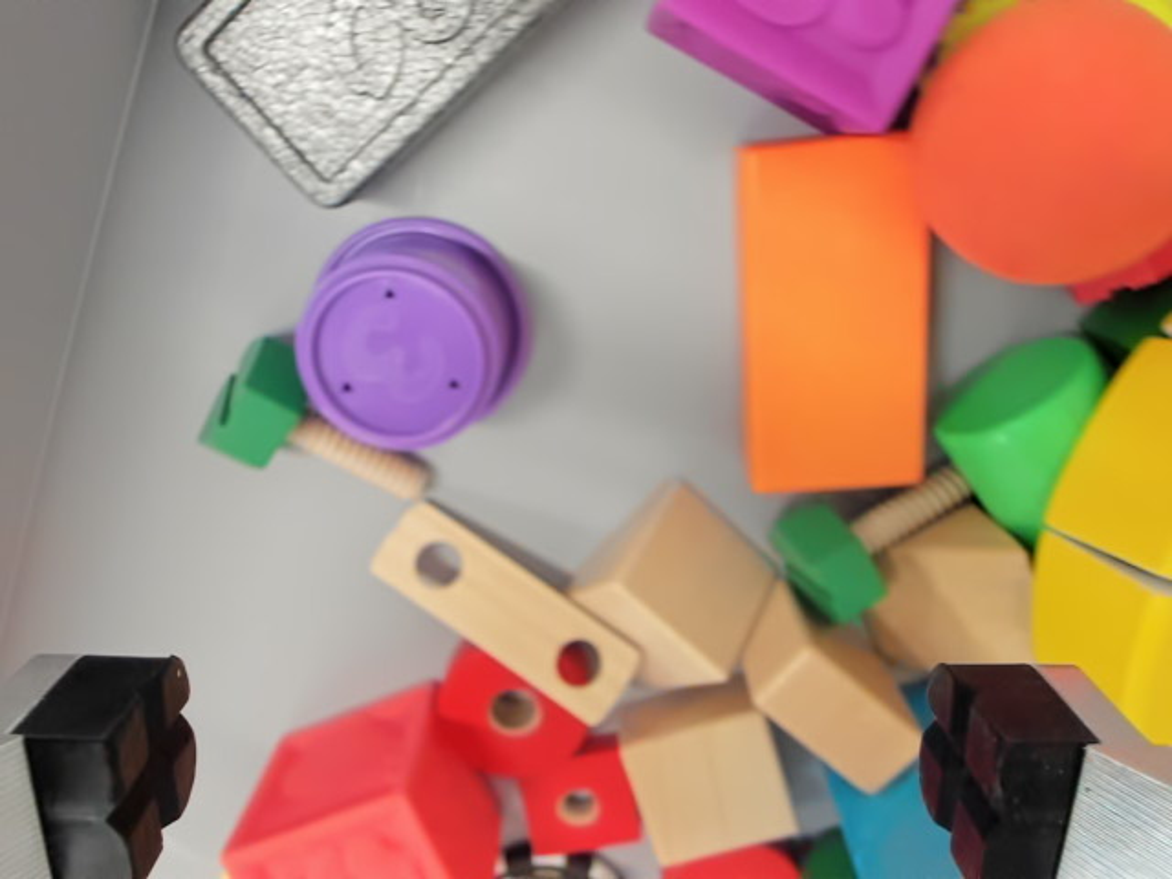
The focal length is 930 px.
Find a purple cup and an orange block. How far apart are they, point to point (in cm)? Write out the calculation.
Purple cup: at (412, 330), depth ~ 22.4 cm
Orange block: at (835, 260), depth ~ 23.4 cm
Gap across the image ~ 10.6 cm
Depth gap = 23.4 - 22.4 = 1.0 cm
Total distance = sqrt(gap across the image**2 + depth gap**2) = sqrt(10.6**2 + 1.0**2) = 10.6 cm
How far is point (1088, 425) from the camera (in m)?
0.224
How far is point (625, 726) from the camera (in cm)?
28.9
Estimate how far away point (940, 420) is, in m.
0.253
